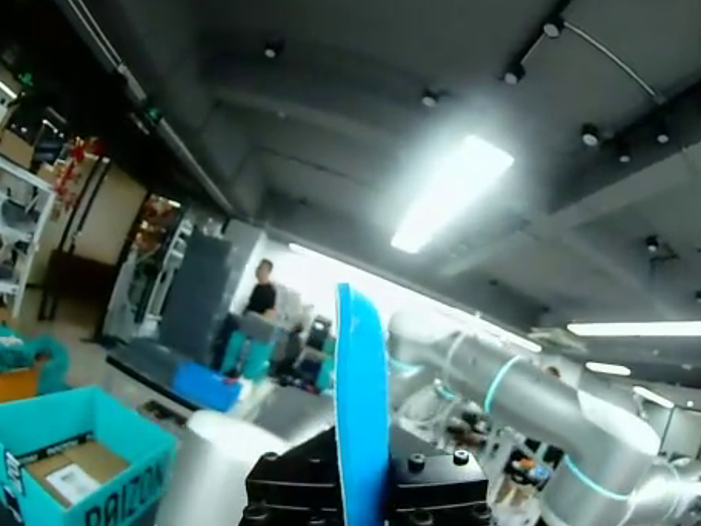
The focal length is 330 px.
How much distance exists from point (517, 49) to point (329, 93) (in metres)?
1.61

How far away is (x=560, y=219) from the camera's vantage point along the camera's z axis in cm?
230.3

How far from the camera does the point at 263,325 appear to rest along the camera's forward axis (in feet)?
7.28

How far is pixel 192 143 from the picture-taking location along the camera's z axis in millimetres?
3380

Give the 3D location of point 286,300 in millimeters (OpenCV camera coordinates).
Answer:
(-967, 557, 4846)

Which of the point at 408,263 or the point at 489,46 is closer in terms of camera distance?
the point at 489,46

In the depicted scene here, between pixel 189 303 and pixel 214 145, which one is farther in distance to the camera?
pixel 214 145

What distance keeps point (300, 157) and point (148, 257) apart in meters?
2.67

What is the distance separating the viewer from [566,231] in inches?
103.85

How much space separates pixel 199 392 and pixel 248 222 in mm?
4268

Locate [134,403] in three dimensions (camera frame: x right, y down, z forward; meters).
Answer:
(-1.111, 0.658, 1.267)

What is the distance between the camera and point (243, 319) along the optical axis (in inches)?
87.18

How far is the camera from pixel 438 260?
491.3 centimetres

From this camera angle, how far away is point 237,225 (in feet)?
17.44

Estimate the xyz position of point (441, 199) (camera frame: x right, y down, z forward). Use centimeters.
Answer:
(69.1, -50.2, 240.2)

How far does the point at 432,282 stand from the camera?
5.14 meters

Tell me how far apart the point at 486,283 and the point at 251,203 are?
410.3 cm

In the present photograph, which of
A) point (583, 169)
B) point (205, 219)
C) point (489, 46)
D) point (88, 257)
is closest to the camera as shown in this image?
point (489, 46)

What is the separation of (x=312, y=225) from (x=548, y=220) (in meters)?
3.75

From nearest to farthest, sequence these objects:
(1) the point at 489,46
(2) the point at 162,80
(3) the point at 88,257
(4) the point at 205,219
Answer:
(1) the point at 489,46 → (2) the point at 162,80 → (3) the point at 88,257 → (4) the point at 205,219

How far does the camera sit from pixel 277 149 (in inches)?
151.40

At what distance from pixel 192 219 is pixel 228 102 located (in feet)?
7.79

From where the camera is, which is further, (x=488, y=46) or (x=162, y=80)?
(x=162, y=80)
